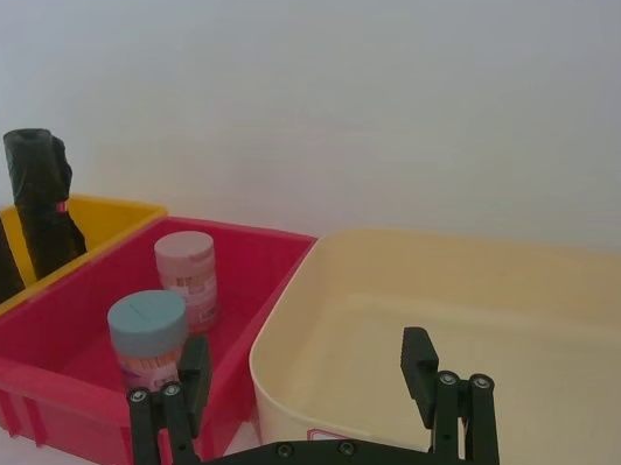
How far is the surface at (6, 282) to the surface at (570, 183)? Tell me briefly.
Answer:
~50.8 cm
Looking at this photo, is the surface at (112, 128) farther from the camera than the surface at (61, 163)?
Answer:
Yes
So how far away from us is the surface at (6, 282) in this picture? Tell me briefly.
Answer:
Around 36.4 cm.
